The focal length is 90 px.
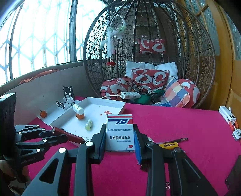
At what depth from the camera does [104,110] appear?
0.478m

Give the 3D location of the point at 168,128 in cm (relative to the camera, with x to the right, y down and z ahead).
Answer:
(19.3, 10.6, 32.3)

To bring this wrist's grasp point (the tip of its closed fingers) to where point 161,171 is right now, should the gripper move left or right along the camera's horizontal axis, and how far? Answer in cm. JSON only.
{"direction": "right", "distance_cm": 2.7}

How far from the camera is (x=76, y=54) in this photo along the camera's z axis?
3.076ft

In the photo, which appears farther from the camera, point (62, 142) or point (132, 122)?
point (62, 142)

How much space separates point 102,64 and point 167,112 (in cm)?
67.1

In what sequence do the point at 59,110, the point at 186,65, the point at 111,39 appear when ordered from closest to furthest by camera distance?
1. the point at 59,110
2. the point at 111,39
3. the point at 186,65

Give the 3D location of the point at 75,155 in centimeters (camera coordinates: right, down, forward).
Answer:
(-3.8, 4.7, 6.5)

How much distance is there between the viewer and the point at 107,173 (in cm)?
19.1

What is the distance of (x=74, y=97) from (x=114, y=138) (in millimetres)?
534

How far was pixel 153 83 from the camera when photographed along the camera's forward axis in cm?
82.0

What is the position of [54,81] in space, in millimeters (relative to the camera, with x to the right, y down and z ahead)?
(-467, -144, 539)

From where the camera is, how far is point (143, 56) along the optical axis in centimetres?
97.1

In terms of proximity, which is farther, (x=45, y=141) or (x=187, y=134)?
(x=187, y=134)

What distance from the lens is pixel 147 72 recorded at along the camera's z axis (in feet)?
2.820

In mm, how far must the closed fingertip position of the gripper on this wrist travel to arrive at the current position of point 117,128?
24

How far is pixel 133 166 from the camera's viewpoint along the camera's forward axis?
204mm

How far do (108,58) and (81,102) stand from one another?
0.566m

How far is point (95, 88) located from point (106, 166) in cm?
53.0

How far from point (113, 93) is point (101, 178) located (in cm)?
49.7

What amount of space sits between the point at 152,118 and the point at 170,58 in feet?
2.756

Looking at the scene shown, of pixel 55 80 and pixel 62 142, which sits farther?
pixel 55 80

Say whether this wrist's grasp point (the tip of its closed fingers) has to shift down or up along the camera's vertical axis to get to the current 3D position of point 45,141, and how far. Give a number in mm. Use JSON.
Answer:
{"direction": "down", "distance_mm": 31}

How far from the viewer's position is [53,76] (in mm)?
522

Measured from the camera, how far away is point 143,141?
3.27 inches

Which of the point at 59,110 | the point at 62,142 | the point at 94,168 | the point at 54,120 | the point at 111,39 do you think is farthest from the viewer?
the point at 111,39

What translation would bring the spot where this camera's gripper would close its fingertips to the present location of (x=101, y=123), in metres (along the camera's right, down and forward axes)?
(-0.079, 0.056, 0.260)
